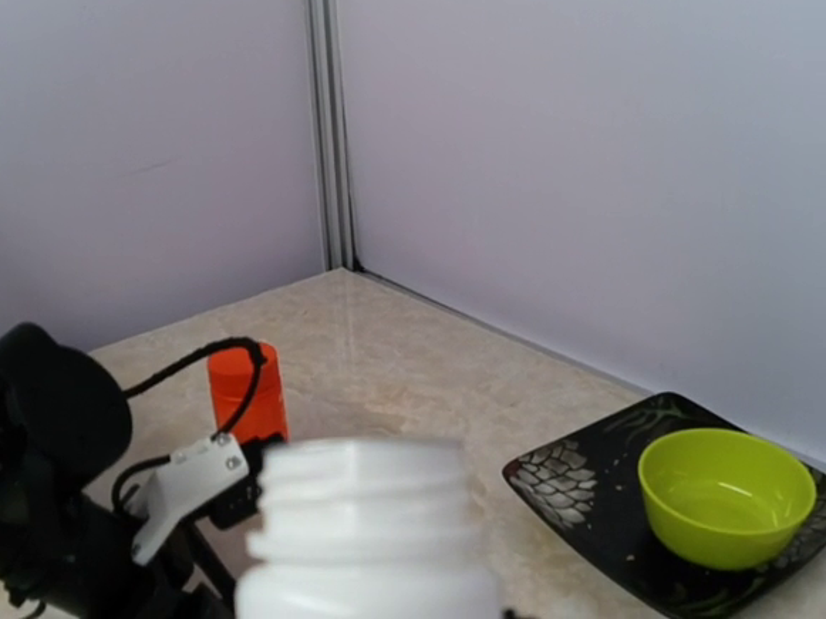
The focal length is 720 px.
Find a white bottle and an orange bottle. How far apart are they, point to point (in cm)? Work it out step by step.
White bottle: at (368, 537), depth ~ 7.4 cm
Orange bottle: at (231, 369), depth ~ 50.6 cm
Difference in the image plane ~ 10.2 cm
Depth difference = 50.6 - 7.4 = 43.2 cm
Straight-line distance = sqrt(difference in the image plane**2 + depth difference**2) = sqrt(10.2**2 + 43.2**2) = 44.4 cm
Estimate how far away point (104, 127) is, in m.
0.78
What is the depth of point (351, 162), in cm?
96.6
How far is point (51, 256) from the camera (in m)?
0.78
